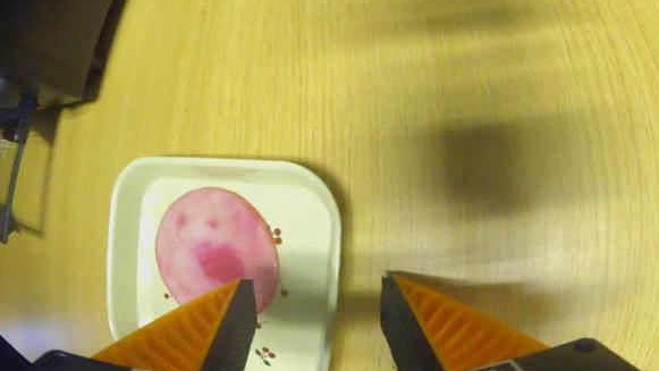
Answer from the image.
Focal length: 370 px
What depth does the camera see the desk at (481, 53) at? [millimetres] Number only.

159

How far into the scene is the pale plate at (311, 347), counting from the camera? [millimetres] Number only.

175

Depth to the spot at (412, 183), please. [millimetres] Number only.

168

